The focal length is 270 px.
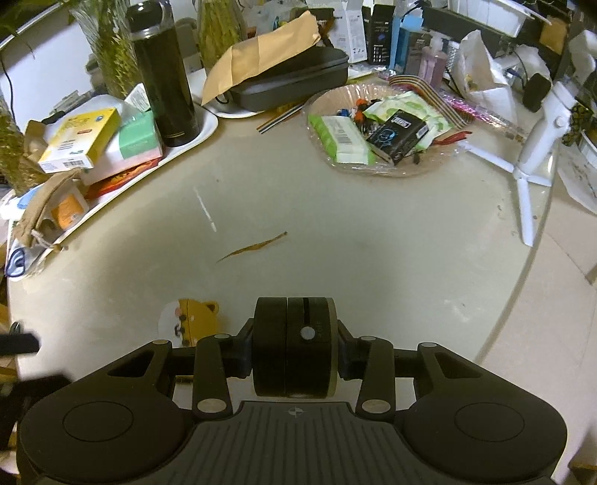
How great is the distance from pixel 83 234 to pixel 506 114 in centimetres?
74.4

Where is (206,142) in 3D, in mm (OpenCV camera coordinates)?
(-137, -180, 391)

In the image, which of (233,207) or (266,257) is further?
(233,207)

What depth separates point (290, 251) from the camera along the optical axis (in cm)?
28.4

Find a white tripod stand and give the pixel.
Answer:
(537, 149)

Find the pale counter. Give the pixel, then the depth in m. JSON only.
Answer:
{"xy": [373, 238], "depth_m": 0.289}

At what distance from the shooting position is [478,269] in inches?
10.46

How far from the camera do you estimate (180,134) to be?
0.370 metres

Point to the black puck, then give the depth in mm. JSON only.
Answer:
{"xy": [293, 344], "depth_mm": 100}

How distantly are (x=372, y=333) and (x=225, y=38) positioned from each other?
1.909 ft

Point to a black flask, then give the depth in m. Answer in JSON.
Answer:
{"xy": [162, 75], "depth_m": 0.285}

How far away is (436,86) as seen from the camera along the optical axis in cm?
43.8

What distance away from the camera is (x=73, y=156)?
0.864 feet

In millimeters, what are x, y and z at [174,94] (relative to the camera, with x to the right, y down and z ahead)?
(-170, -231, 318)

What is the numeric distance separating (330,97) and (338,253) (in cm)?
28.0

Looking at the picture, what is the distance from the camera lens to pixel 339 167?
327 mm

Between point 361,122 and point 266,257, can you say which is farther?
point 361,122

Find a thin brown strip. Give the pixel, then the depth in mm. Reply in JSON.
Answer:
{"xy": [252, 247], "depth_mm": 288}

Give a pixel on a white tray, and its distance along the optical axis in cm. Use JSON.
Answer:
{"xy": [205, 132], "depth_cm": 38.5}

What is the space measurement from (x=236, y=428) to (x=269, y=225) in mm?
264

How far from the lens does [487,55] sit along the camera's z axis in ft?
1.020

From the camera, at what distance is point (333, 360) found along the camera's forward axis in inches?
3.92

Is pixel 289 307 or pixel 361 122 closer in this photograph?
pixel 289 307
